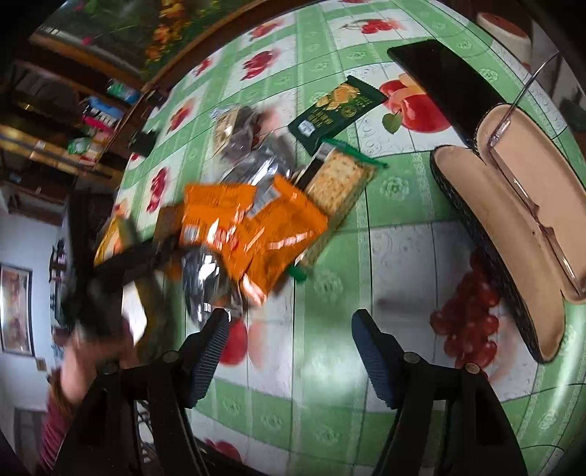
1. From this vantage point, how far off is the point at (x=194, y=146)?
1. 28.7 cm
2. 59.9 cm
1. 28.7 cm
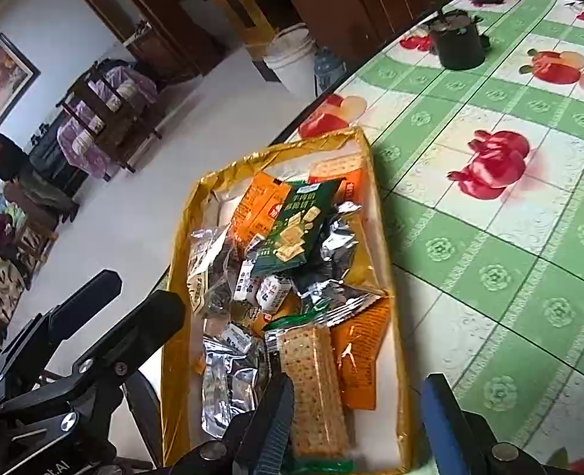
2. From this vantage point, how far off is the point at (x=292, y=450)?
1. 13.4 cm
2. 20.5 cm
2. 20.5 cm
